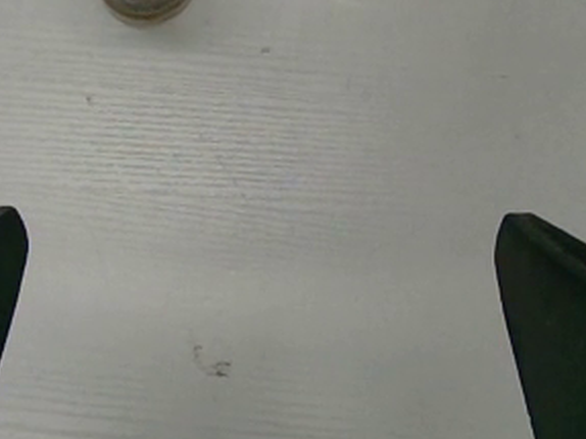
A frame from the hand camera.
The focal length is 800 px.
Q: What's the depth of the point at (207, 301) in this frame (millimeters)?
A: 320
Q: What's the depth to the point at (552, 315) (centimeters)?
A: 12.2
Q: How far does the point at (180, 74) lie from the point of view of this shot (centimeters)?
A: 32.2
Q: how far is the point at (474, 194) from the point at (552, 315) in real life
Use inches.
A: 8.5
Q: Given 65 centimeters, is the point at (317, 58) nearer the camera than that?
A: Yes.
